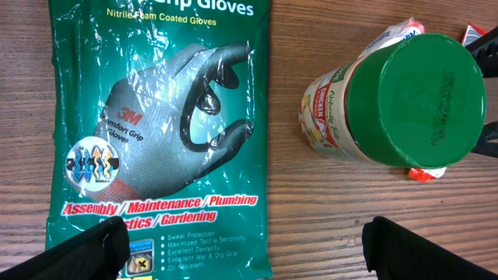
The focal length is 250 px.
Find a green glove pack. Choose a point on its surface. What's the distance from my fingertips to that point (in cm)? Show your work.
Where the fingertips would meet: pixel (246, 229), depth ≈ 9.5 cm
Green glove pack: pixel (159, 62), depth ≈ 15.5 cm
Ahead = object depth - fingertip depth = 15.5 - 9.5 = 6.0 cm
Right of the fingertips ≈ -5.4 cm
Down from the fingertips ≈ -8.2 cm
Total distance = sqrt(ahead^2 + right^2 + down^2) = sqrt(6.0^2 + (-5.4)^2 + (-8.2)^2) = 11.5 cm
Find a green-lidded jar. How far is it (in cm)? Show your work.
Pixel: (393, 110)
Opposite edges: (392, 45), (392, 166)
Size in the image = 166 - 45 = 121 px
True size ≈ 5.8 cm
Distance from the camera = focal length * true size / size in the image = 250 * 5.8 / 121 = 12.0 cm
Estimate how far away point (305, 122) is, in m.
0.179
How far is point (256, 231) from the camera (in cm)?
17.3
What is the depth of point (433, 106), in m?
0.122
